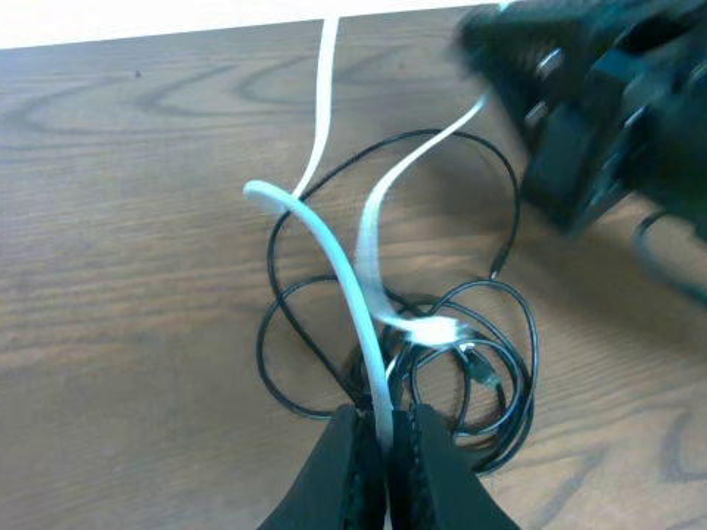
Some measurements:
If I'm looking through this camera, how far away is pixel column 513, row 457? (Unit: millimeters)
The depth is 337mm.
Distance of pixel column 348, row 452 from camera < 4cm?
no
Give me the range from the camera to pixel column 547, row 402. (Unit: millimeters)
The camera is 358mm from pixel column 547, row 402.
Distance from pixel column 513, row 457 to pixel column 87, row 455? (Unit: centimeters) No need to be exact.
Estimated: 29cm.
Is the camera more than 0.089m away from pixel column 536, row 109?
yes
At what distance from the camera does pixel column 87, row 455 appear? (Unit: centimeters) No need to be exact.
32cm, roughly.
